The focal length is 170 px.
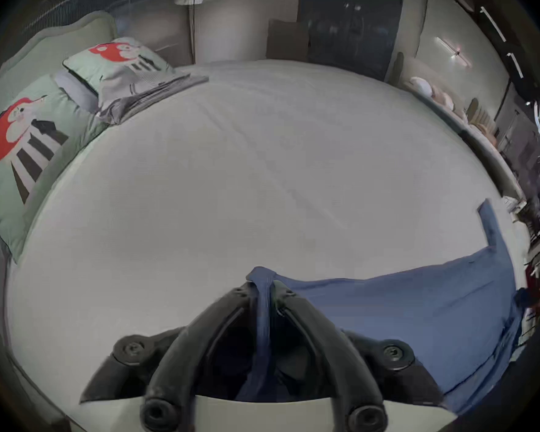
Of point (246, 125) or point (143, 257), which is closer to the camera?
point (143, 257)

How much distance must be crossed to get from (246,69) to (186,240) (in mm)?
696

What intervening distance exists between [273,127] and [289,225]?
0.562 ft

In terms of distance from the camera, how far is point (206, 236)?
14.8 centimetres

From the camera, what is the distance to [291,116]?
27.3cm

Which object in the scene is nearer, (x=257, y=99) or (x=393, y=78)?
(x=257, y=99)

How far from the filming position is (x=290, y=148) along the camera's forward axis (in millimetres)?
219

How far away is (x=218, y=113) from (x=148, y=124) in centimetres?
15.2

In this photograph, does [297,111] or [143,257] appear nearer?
[143,257]

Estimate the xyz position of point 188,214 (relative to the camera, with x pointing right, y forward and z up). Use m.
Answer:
(-0.080, 0.159, 0.001)

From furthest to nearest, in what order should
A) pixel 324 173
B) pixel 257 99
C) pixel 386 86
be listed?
pixel 386 86 → pixel 257 99 → pixel 324 173

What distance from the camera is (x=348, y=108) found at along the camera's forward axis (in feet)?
1.067

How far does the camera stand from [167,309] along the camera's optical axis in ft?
0.366

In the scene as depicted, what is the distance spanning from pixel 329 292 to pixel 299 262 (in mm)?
36

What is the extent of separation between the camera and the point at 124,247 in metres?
0.134

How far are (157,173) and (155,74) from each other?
0.609 m

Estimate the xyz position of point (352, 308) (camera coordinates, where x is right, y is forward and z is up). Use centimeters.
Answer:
(6.7, 12.0, -7.6)

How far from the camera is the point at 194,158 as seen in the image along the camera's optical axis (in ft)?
0.668

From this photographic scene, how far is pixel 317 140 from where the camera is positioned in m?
0.235

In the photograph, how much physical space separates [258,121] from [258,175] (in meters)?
0.131

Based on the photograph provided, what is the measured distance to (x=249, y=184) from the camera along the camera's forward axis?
18.2 cm

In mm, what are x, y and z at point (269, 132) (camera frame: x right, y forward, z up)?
(-1, 240, 125)

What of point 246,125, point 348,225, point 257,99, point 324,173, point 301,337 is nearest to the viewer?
point 301,337
